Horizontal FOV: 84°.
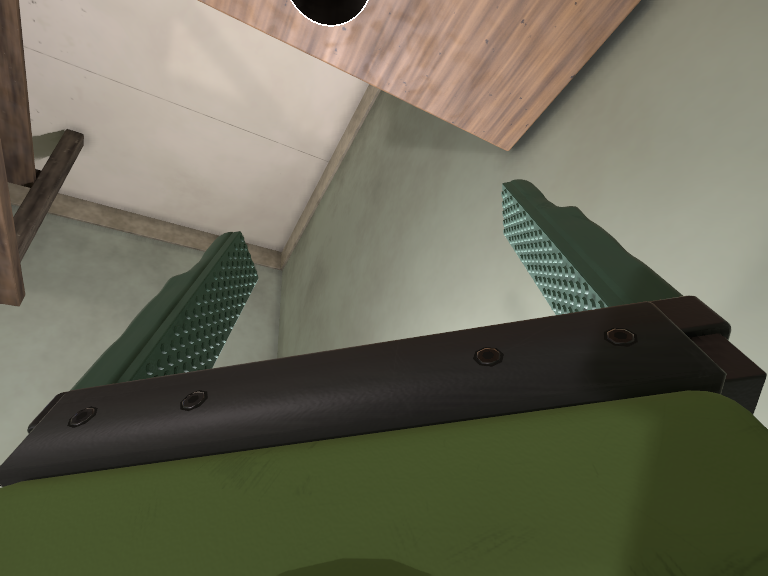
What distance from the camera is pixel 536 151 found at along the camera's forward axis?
60.6cm

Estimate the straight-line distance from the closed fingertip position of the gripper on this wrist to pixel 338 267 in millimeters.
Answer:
1055

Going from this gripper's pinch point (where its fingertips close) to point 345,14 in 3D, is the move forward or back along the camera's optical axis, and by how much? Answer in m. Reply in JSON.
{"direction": "forward", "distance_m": 0.206}

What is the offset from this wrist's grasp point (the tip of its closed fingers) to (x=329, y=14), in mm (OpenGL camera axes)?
(-46, 230, -210)

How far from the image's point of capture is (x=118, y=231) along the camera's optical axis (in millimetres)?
1584

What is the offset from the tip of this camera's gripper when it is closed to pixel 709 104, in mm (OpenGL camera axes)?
(317, 152, -224)

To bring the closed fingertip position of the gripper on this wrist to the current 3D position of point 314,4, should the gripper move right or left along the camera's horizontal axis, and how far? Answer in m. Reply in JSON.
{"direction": "left", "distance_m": 0.060}

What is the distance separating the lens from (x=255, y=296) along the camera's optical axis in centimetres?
171.7

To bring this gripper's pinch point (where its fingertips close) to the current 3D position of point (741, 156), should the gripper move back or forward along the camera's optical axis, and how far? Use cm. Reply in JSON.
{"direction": "forward", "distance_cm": 18.9}

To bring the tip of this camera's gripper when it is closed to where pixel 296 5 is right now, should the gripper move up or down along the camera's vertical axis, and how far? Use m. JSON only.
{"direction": "up", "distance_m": 0.222}

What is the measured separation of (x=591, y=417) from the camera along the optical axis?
0.179ft

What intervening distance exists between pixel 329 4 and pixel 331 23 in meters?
0.037

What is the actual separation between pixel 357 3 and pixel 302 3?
0.162ft

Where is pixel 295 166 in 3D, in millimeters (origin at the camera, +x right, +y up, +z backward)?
(-323, 443, -1551)

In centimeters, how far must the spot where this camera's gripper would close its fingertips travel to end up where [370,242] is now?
88.4

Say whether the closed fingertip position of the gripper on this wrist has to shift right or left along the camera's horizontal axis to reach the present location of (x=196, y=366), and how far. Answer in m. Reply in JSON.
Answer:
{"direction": "left", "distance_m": 0.053}

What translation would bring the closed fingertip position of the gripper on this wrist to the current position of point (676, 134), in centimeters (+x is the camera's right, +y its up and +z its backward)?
(30.0, 13.1, -24.6)

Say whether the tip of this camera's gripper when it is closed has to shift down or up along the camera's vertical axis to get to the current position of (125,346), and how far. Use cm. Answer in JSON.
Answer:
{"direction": "down", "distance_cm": 4.0}

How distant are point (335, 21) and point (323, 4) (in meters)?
0.034

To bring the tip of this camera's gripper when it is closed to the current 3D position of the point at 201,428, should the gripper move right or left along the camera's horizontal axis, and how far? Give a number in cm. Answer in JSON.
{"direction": "left", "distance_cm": 2.4}
